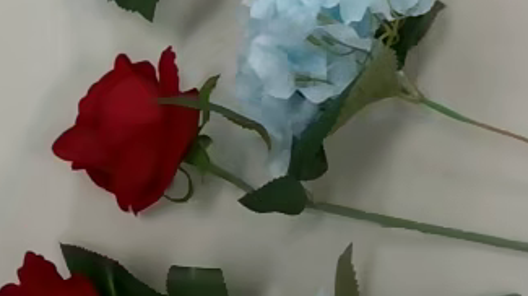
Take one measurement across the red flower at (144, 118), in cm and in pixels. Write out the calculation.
Physical size ~ 7.8 cm
Opposite edges: (94, 181), (177, 79)
Size in the image = sqrt((177 - 94)**2 + (181 - 79)**2) = 132 px
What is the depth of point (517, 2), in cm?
50.2
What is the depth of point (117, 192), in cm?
35.0
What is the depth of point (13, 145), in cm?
38.0
